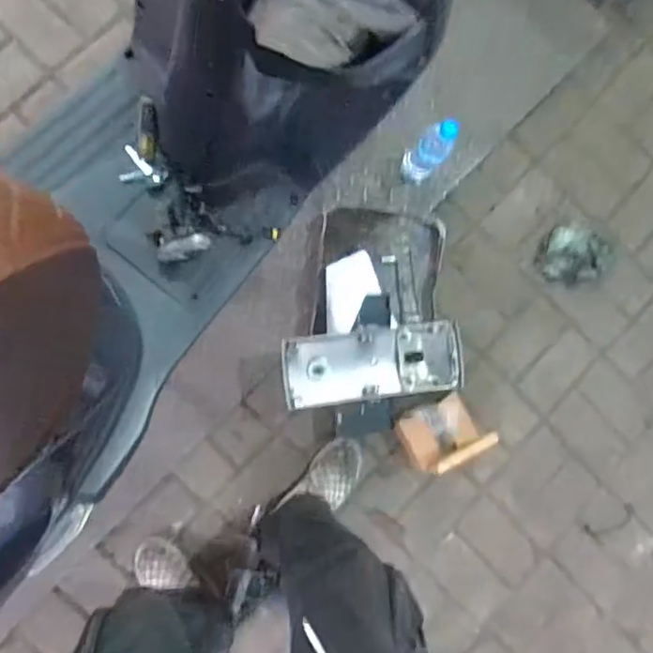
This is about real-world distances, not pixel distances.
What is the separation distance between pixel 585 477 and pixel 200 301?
3.271 ft

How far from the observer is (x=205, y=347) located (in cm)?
125.4

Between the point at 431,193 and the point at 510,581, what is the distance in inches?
35.27

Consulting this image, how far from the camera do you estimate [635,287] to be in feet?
4.48

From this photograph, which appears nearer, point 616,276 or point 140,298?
point 140,298

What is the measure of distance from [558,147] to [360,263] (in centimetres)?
58.8

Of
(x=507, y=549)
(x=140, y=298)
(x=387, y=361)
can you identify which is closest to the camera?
(x=140, y=298)

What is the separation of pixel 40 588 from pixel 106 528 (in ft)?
0.54

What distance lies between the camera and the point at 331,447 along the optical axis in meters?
1.26

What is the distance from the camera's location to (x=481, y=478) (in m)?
1.32

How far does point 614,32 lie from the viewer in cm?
138.4

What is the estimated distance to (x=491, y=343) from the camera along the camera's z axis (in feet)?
4.42

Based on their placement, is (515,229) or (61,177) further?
(515,229)

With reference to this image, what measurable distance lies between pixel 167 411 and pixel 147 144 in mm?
569

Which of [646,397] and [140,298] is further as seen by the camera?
[646,397]

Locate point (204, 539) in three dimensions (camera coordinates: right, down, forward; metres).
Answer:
(-0.259, 0.449, 1.246)

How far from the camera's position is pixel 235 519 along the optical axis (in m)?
1.25

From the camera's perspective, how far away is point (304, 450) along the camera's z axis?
1.30 metres

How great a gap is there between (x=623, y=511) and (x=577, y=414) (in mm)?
258

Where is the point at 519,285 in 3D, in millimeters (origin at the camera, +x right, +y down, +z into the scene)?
(440, -93, 1347)

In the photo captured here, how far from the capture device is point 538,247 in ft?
4.46

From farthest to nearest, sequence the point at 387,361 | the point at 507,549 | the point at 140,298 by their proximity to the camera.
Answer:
the point at 507,549 > the point at 387,361 > the point at 140,298

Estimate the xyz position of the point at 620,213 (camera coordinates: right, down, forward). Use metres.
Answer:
(0.693, -0.266, 1.390)
